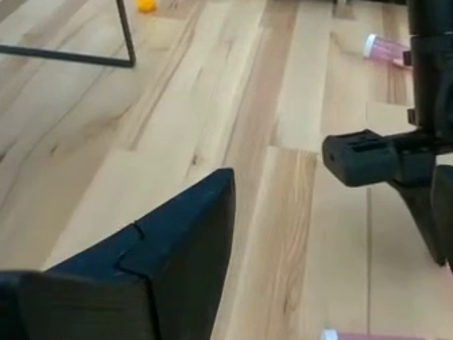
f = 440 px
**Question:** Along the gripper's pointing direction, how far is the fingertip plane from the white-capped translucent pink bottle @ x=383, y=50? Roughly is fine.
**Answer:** The white-capped translucent pink bottle @ x=383, y=50 is 15in ahead.

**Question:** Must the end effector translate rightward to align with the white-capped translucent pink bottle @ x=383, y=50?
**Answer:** Yes.

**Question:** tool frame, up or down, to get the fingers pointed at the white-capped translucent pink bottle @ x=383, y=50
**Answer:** Shift down.

